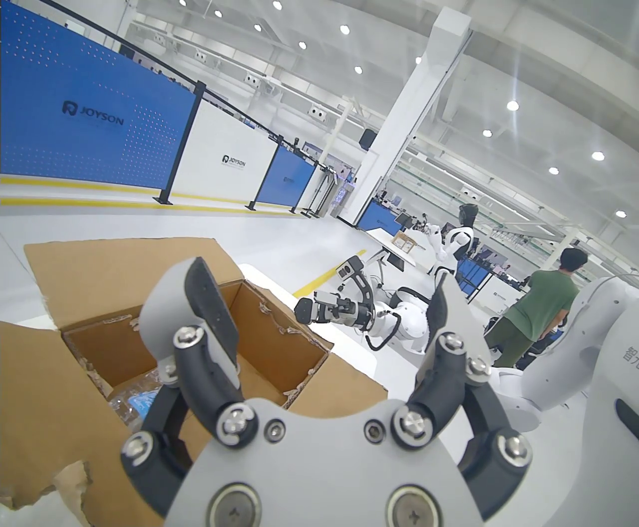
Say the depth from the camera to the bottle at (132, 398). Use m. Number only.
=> 0.32
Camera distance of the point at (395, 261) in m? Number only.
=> 2.66
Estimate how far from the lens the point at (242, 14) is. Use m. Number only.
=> 6.69
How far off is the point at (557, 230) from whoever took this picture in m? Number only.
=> 7.14
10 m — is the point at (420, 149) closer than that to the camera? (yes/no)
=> yes
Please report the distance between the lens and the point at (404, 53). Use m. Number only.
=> 6.50
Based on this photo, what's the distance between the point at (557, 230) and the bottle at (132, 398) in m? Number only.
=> 10.30
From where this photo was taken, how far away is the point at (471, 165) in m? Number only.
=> 7.70
